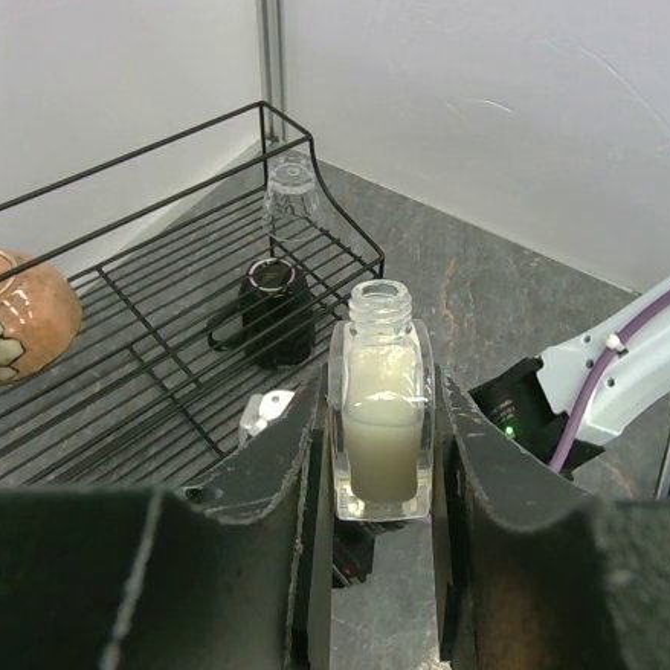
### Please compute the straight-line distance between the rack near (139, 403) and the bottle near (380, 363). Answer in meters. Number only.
0.606

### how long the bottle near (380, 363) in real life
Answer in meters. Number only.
0.047

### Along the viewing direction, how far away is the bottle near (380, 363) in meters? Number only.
0.114

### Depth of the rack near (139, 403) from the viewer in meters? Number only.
0.646

